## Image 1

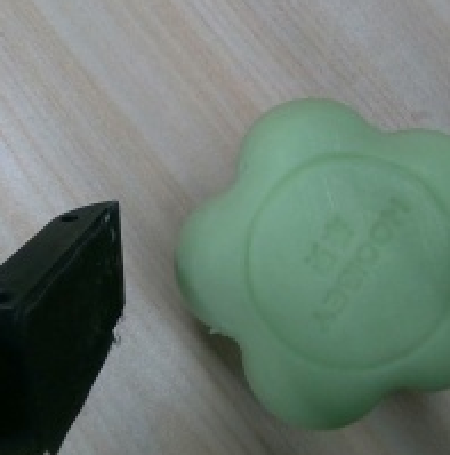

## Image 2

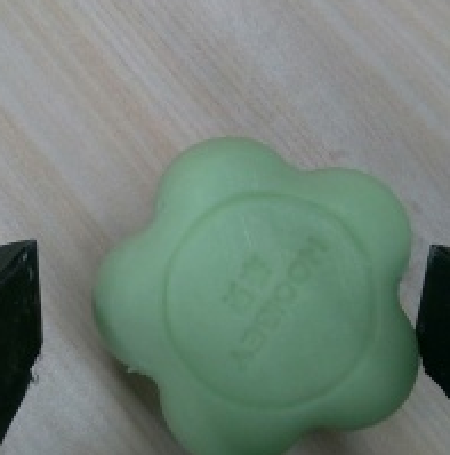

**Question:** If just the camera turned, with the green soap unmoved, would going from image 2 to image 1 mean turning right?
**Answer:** No

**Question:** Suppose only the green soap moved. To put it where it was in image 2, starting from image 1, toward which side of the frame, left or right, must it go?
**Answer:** Left

